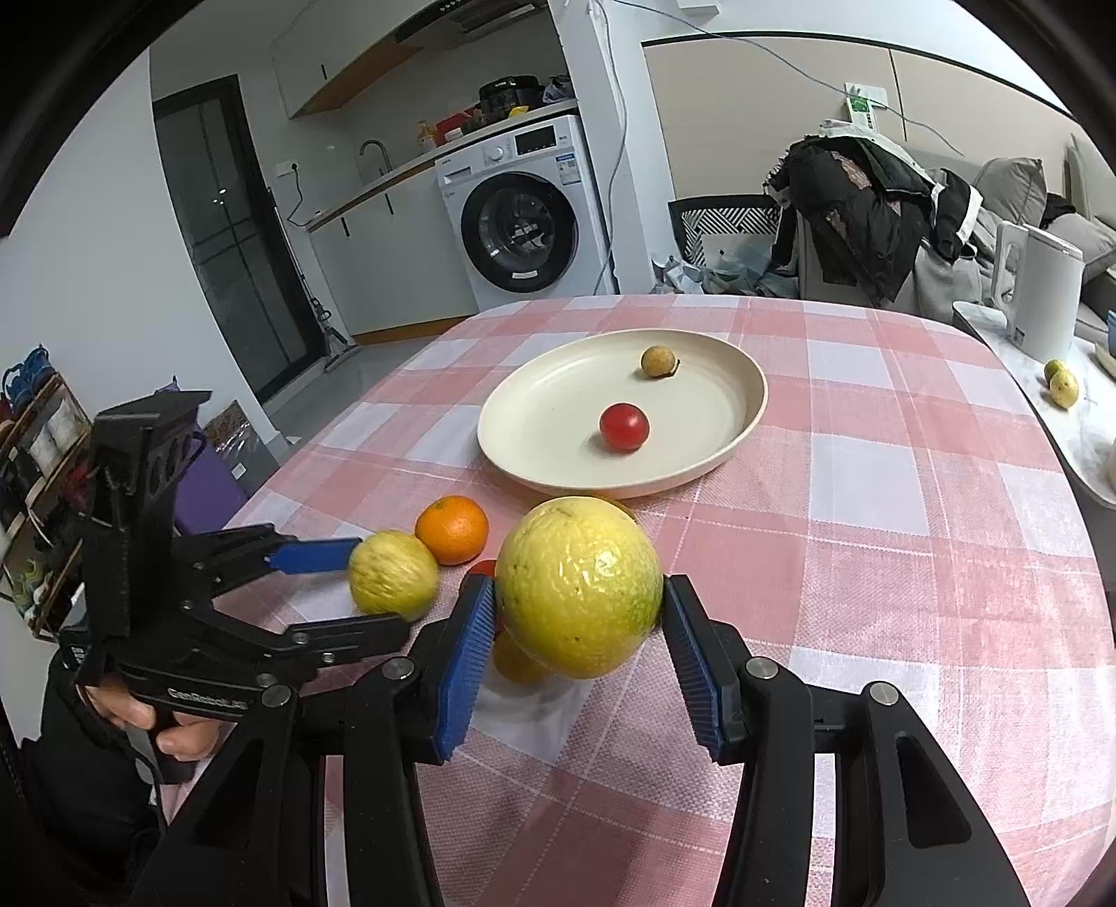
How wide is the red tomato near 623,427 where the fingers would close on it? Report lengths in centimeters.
3.0 cm
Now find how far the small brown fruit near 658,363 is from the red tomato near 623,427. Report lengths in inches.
3.6 in
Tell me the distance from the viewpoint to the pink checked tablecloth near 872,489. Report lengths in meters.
0.202 m
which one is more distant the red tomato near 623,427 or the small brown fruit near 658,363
the small brown fruit
